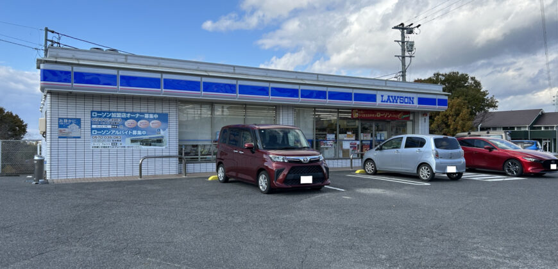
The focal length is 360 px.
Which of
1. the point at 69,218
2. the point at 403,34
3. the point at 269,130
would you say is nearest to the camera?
the point at 69,218

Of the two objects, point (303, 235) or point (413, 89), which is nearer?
point (303, 235)

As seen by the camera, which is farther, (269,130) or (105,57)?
(105,57)

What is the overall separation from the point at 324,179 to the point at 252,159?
1883mm

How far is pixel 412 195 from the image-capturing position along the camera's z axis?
858cm

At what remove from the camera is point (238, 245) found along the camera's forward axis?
15.3ft

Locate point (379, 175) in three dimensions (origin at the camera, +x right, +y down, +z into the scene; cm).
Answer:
(373, 151, 1336)

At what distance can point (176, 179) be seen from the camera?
38.9ft

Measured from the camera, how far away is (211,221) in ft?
19.3

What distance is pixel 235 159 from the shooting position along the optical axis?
995cm

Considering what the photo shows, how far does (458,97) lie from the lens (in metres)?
44.4

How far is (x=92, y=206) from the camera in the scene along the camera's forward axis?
7.13m

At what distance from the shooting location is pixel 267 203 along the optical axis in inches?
292

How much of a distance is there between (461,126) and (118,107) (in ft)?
121

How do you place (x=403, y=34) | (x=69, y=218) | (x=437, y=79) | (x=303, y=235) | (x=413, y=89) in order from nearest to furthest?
(x=303, y=235) → (x=69, y=218) → (x=413, y=89) → (x=403, y=34) → (x=437, y=79)

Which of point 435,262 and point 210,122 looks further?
point 210,122

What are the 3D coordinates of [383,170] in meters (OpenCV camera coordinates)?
(3.74, 1.28, 12.92)

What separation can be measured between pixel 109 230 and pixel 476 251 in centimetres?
507

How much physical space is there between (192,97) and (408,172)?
25.9ft

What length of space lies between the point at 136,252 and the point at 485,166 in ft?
45.0

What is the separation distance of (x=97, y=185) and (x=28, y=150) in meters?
8.70

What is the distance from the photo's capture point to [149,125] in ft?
42.5

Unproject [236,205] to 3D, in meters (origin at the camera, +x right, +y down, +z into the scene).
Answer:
(-0.85, 1.43, 7.27)
